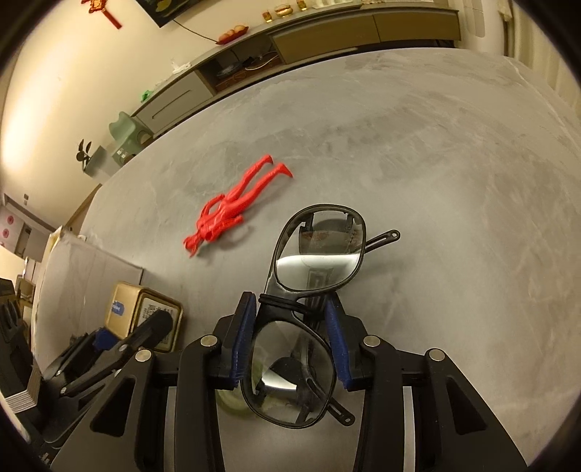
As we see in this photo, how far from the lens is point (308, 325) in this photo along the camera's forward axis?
111 mm

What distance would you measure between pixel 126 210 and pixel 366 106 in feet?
1.382

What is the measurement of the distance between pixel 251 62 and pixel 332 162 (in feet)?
4.706

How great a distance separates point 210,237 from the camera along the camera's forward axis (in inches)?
7.39

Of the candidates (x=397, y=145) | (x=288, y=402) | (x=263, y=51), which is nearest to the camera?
(x=288, y=402)

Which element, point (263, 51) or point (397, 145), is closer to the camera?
point (397, 145)

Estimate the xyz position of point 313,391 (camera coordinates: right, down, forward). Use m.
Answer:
(0.013, 0.075, 0.091)

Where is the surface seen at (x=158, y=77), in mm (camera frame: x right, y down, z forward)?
(-1010, -1263, 1180)

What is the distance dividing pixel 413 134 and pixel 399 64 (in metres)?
0.174

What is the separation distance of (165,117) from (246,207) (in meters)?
1.600

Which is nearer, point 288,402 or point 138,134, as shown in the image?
point 288,402

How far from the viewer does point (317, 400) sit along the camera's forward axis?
8.9cm

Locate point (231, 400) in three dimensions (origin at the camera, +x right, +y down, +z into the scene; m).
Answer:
(-0.041, 0.117, 0.128)

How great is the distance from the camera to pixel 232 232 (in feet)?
0.642

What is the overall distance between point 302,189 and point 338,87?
0.564 feet

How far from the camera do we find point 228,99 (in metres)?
0.350

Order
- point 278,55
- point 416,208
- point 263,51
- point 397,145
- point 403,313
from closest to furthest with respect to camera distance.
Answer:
point 403,313
point 416,208
point 397,145
point 278,55
point 263,51

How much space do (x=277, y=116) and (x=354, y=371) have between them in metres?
0.278

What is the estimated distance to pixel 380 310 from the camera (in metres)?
0.123

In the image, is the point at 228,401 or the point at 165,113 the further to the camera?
the point at 165,113

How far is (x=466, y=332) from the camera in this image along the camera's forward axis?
0.307ft

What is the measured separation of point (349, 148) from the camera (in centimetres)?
18.4

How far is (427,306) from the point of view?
11.2 centimetres
